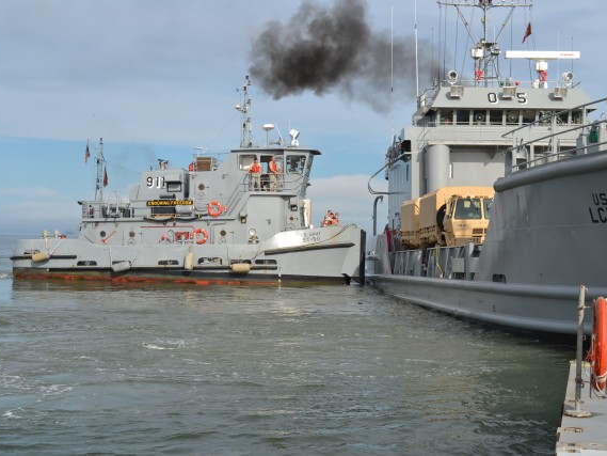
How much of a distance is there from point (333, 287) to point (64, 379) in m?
18.7

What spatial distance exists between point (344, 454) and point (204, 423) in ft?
5.84

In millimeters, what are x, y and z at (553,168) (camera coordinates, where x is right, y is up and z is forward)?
(3926, 940, 12625)

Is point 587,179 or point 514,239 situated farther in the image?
point 514,239

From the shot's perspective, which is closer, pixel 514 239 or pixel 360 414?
pixel 360 414

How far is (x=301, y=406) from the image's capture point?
361 inches

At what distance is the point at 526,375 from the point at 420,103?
19246 millimetres

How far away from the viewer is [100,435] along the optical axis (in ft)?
26.3

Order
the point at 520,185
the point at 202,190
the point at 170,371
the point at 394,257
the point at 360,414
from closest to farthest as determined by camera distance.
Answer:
1. the point at 360,414
2. the point at 170,371
3. the point at 520,185
4. the point at 394,257
5. the point at 202,190

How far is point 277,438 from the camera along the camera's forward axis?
7869 mm

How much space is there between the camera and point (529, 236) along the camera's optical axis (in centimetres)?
1350

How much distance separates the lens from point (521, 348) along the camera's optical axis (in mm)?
13096

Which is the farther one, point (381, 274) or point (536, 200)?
point (381, 274)

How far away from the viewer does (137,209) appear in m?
32.7

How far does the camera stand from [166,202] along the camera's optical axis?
104 feet

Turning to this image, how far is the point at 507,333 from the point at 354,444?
7879 mm

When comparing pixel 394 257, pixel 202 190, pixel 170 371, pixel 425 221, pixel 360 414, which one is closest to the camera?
pixel 360 414

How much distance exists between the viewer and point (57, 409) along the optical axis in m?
9.13

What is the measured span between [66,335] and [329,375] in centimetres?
645

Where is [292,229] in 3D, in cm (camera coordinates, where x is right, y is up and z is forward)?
(-42, -4, 3144)

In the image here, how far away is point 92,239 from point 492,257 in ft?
71.0

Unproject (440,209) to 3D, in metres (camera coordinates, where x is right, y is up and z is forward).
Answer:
(3.38, 0.45, 19.87)

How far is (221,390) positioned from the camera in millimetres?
10053
